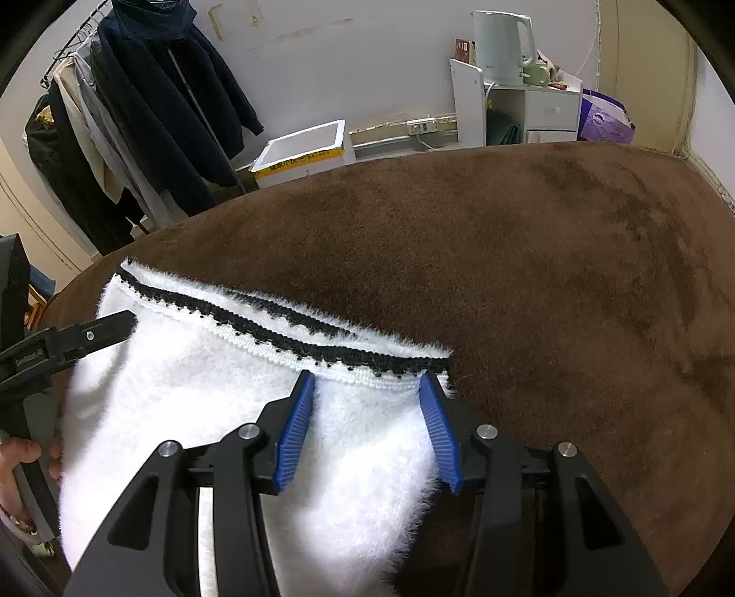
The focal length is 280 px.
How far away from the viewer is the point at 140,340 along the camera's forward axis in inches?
6.30

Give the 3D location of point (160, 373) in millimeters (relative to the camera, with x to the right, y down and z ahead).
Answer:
(-132, 43, 143)

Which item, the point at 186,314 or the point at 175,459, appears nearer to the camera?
the point at 175,459

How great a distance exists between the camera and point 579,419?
106 mm

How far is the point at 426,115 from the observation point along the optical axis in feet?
2.985

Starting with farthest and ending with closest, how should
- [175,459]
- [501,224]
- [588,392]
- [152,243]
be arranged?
[152,243]
[501,224]
[588,392]
[175,459]

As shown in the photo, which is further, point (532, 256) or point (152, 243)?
point (152, 243)

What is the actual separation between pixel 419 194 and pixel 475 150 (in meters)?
0.085

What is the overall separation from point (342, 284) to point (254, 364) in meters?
0.071

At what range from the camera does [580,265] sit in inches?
5.71

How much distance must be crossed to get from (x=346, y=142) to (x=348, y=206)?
76.9 centimetres

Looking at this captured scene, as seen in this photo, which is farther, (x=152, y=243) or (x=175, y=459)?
(x=152, y=243)

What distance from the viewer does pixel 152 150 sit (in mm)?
476

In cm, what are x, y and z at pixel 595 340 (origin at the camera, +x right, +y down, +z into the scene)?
(13.1, 1.9, 12.3)

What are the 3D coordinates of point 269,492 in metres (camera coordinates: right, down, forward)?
(-0.027, 0.052, 0.065)

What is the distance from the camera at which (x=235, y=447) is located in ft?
0.230

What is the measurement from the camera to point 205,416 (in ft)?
0.406

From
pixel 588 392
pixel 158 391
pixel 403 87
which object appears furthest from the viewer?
pixel 403 87

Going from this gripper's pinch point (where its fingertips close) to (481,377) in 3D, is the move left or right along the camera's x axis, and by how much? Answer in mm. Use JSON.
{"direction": "right", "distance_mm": 56}

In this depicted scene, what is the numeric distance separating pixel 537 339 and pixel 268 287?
0.167m

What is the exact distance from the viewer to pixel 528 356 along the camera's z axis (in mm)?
130

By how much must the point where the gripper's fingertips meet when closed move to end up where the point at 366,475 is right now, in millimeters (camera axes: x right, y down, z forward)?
(-1, 31, -29)

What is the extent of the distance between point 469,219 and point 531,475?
16.2 cm

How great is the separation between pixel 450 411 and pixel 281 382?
0.080 m

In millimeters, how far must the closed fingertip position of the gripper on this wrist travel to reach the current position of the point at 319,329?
41

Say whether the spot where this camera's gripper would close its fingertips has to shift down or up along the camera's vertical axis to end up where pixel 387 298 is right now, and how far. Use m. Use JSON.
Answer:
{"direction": "up", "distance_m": 0.042}

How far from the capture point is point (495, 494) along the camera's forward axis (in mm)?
53
